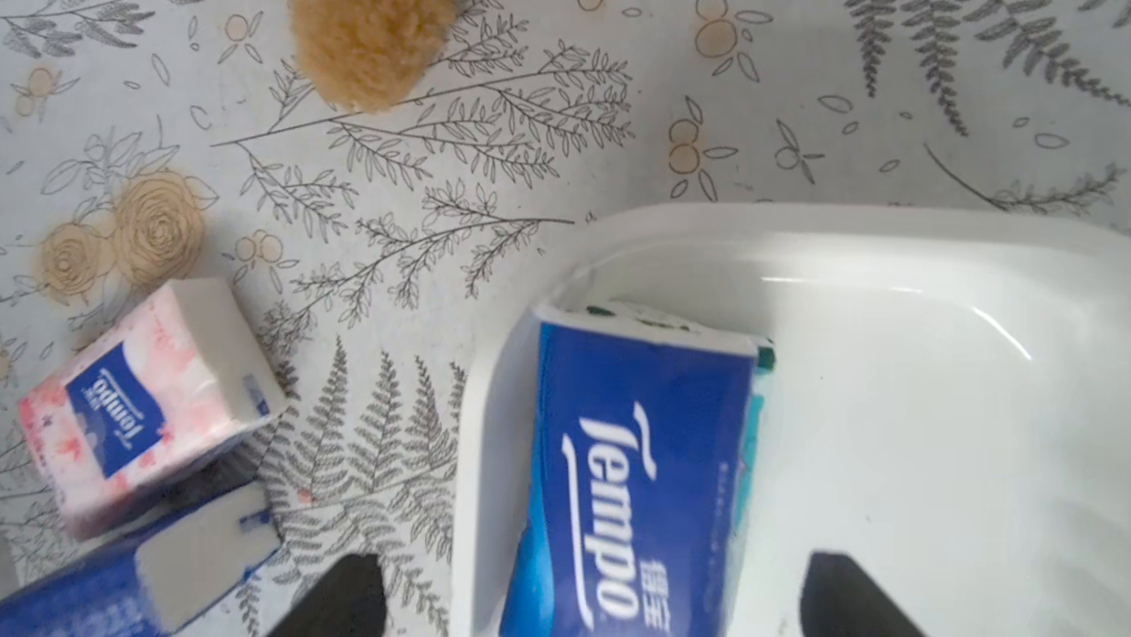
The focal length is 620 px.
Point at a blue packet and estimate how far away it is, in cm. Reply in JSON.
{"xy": [652, 387], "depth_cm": 13.3}
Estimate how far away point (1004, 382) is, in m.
0.177
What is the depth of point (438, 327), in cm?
20.9
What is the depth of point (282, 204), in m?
0.220
